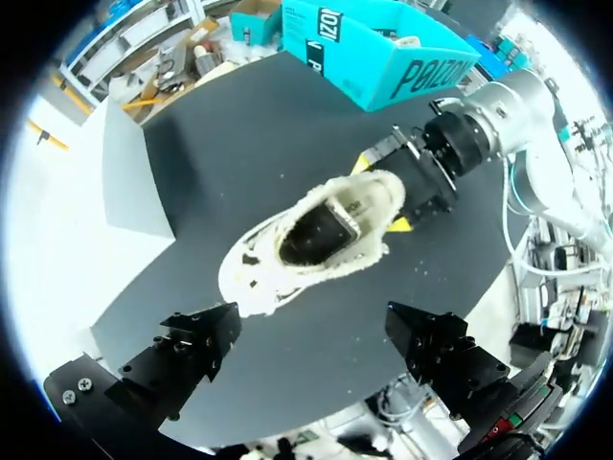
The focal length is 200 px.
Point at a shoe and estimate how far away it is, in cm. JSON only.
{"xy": [327, 239], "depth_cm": 20.1}
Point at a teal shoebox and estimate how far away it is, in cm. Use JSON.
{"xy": [377, 67], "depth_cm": 20.6}
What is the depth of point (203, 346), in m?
0.065
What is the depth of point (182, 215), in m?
0.266
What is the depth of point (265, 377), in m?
0.244
